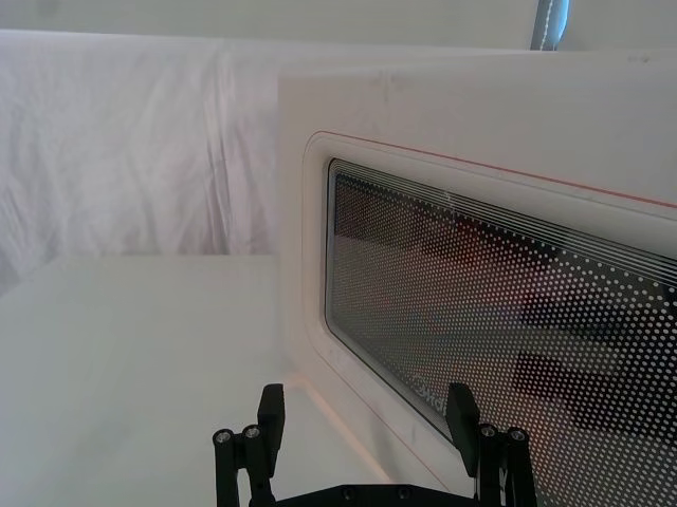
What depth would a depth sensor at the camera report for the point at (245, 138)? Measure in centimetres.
64.0
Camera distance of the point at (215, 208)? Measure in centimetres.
67.2
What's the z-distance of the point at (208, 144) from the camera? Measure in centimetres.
63.7
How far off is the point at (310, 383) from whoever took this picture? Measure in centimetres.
35.6
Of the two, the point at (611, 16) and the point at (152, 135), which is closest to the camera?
point at (152, 135)
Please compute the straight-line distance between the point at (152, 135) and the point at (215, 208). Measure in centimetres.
14.0
